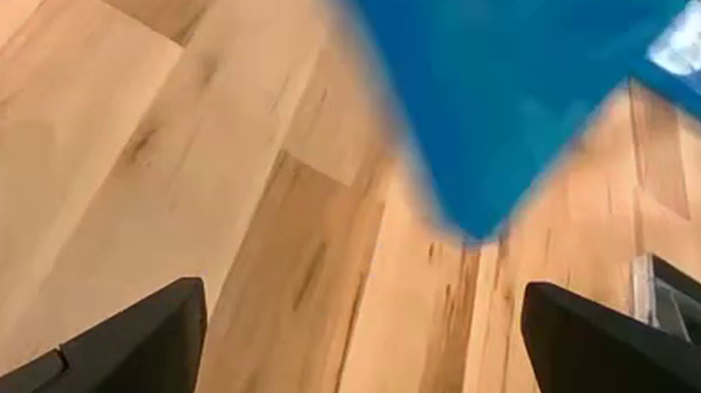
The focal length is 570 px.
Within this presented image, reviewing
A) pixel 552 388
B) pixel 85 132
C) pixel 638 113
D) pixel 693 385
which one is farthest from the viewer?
pixel 638 113

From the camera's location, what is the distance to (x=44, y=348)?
13.6cm

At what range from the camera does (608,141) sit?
314 millimetres

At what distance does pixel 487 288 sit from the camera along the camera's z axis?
220 millimetres

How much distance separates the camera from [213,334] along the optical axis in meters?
0.159

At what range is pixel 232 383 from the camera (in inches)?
6.13

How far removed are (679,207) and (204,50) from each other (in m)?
0.267

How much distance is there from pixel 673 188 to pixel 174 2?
0.280m

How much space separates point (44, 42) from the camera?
0.172 meters

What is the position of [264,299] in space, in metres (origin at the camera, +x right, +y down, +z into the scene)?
(-0.026, 0.031, 0.171)

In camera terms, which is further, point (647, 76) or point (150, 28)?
point (647, 76)

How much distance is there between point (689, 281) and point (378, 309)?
0.595ft

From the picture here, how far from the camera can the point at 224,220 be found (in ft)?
0.580

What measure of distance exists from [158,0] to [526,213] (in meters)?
0.172

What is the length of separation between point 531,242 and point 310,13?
0.135 m

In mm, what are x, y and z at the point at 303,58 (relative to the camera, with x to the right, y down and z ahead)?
(-19, -54, 225)

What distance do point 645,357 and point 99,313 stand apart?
0.416 feet

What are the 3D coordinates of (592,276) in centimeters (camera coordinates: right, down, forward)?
(10.7, 3.6, 25.6)

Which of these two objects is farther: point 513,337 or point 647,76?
point 647,76

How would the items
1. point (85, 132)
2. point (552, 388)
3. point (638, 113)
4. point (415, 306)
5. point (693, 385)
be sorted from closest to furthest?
1. point (693, 385)
2. point (552, 388)
3. point (85, 132)
4. point (415, 306)
5. point (638, 113)

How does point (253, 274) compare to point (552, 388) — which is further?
point (253, 274)

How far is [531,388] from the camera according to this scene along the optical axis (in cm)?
20.9

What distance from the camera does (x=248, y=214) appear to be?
0.182 meters
